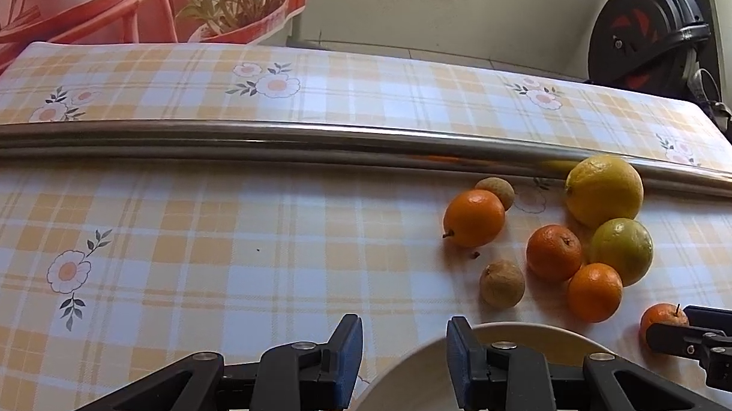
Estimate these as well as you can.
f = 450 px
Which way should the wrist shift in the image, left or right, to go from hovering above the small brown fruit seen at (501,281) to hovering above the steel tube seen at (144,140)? left
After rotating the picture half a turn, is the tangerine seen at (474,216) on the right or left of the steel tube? left
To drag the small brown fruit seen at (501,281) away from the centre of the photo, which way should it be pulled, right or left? right
